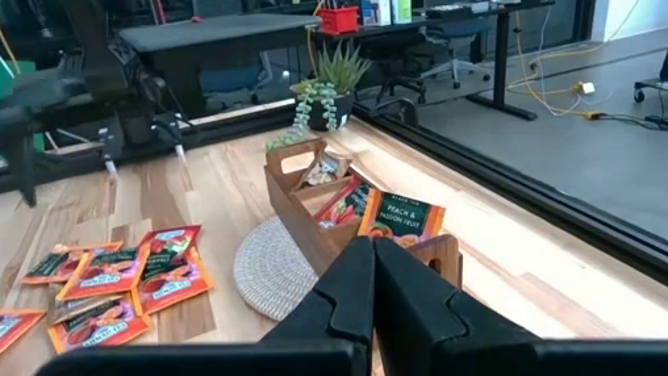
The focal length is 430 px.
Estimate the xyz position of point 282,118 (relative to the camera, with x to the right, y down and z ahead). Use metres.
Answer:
(-0.097, -0.129, 0.792)

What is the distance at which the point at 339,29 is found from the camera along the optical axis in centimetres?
233.6

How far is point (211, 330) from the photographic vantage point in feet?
1.09

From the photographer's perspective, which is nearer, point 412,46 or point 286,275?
point 286,275

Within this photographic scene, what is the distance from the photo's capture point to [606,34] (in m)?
4.84

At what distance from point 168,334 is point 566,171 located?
2432 mm

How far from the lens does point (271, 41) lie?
3.454 feet

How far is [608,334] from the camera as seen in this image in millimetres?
284

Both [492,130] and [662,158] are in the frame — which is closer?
[662,158]

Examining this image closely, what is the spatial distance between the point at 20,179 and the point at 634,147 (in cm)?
295.0

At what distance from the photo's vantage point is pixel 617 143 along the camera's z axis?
100.45 inches

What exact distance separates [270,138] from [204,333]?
1.455 ft

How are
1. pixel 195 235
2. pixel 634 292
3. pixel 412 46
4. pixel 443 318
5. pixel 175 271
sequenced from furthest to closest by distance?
pixel 412 46 > pixel 195 235 > pixel 175 271 > pixel 634 292 > pixel 443 318

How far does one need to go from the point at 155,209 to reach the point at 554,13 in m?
5.51

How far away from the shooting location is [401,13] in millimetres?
2493

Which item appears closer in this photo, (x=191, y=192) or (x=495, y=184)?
(x=495, y=184)

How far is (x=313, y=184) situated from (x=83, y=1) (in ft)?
1.35

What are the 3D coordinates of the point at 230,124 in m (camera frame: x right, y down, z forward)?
(-0.188, -0.117, 0.774)

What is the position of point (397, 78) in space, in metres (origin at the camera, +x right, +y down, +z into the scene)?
(0.534, -0.922, 3.540)

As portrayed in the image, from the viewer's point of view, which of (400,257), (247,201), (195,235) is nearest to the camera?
(400,257)

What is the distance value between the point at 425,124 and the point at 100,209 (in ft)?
9.55

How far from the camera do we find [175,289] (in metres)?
0.38

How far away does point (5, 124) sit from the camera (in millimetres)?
353
